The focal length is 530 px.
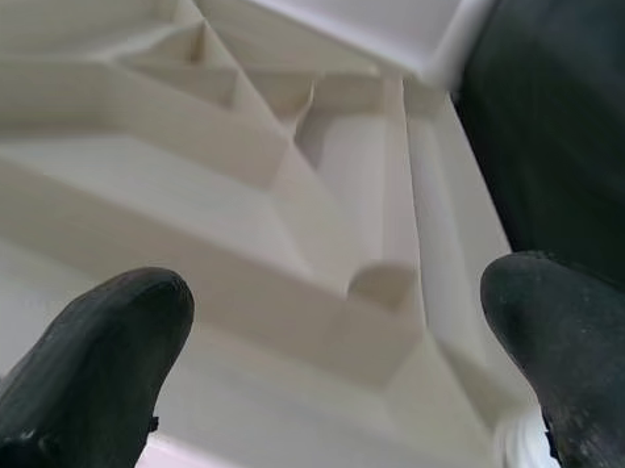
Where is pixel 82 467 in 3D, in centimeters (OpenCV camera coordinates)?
(-2.7, 2.8, 6.3)

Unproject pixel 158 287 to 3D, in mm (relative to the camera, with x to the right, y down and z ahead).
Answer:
(-26, 9, 90)

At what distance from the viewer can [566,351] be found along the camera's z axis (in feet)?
0.25

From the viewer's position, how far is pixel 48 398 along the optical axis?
0.194ft

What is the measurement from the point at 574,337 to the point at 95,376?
6.4 centimetres

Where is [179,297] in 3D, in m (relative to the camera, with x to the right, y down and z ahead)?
(-0.025, 0.012, 0.099)

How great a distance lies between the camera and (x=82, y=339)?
6.7cm

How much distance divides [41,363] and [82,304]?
13 millimetres

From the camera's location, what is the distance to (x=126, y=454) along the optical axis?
2.93 inches

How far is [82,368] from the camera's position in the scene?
0.211 ft

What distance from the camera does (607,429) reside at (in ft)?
0.23

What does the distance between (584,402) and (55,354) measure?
0.228 feet

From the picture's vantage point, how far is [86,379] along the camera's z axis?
64mm

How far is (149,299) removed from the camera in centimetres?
8.5

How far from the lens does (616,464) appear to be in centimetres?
6.8
